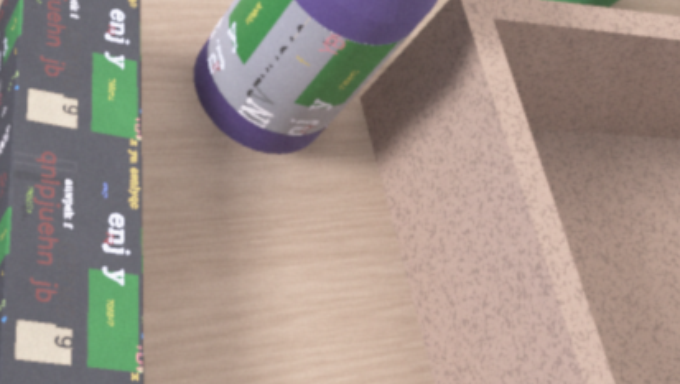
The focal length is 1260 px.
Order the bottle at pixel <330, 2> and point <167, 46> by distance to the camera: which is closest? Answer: bottle at pixel <330, 2>
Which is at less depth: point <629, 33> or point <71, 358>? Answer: point <71, 358>
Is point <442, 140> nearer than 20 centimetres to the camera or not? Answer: No.
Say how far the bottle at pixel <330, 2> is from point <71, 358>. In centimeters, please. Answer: 14.0
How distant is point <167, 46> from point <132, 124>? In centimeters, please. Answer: 8.1
